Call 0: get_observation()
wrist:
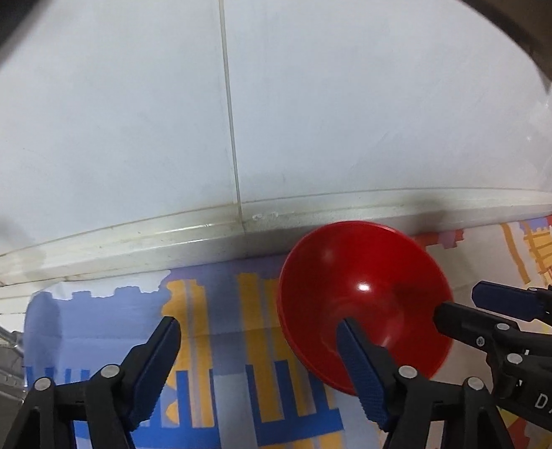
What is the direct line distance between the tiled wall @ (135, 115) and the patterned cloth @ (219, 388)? About 0.189 metres, straight-line.
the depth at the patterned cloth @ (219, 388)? It's 0.153 metres away.
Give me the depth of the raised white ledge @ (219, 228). 0.201 metres.
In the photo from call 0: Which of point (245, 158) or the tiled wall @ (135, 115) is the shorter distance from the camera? The nearer one is the tiled wall @ (135, 115).
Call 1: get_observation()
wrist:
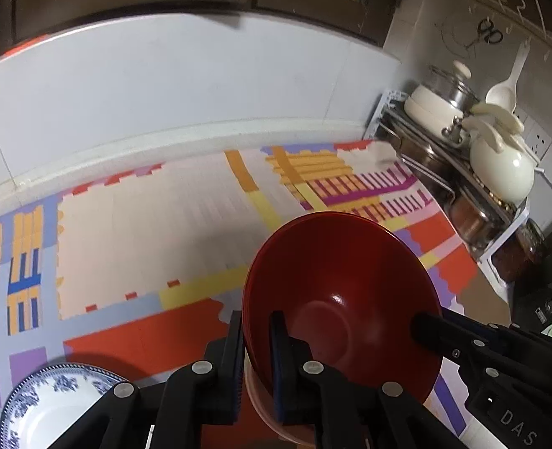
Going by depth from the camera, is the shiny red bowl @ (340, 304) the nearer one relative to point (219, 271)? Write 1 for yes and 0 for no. 1
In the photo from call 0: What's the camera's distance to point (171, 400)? 0.142 metres.
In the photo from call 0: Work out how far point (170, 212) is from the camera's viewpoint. Depth: 0.187 metres.
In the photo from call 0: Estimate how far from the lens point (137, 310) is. The depth is 0.182 metres.
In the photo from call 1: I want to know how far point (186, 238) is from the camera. That's 0.299 metres.
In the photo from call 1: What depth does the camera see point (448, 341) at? 0.099 metres.
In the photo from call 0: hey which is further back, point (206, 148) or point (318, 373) Point (206, 148) is further away.
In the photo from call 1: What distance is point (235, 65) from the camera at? 0.331 metres or so.
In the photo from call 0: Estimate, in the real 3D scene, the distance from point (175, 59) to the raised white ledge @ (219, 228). 0.131 metres
